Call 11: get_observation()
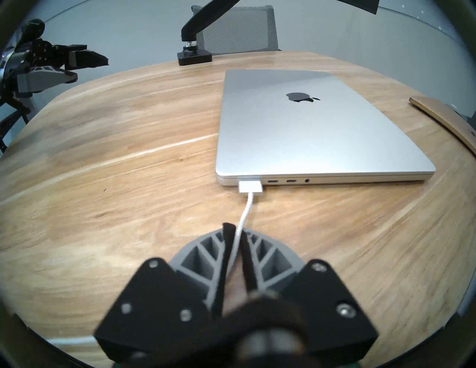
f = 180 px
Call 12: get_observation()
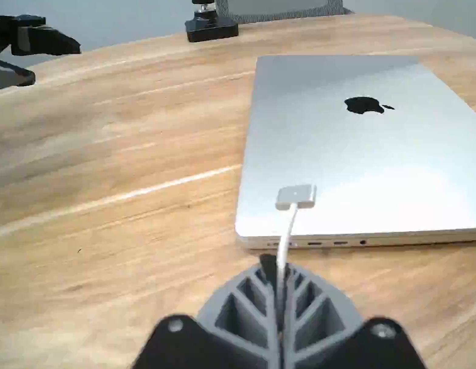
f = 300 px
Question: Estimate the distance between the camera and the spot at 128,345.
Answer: 142 millimeters

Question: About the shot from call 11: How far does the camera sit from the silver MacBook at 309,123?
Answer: 193 millimeters

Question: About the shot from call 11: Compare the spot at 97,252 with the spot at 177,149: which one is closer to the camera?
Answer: The spot at 97,252

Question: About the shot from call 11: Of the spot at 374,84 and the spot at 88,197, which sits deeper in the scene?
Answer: The spot at 374,84

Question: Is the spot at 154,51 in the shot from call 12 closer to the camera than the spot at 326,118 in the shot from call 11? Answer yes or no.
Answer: No

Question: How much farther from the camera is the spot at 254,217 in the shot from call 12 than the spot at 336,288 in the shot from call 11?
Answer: 114 millimeters

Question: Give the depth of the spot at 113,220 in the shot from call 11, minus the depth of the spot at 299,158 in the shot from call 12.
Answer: -83 millimeters

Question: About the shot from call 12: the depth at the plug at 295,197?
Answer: 131 millimeters

